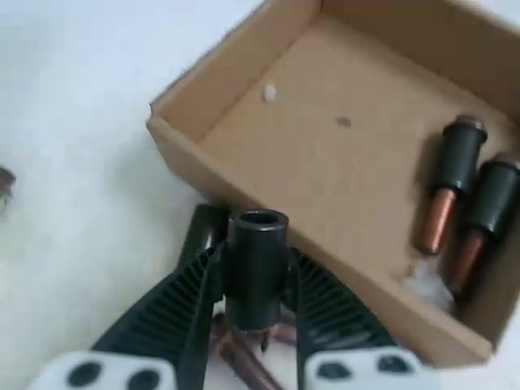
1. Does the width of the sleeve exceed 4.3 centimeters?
no
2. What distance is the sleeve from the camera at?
roughly 11.2 centimeters
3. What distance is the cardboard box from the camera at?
roughly 19.6 centimeters
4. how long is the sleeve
roughly 4.0 centimeters
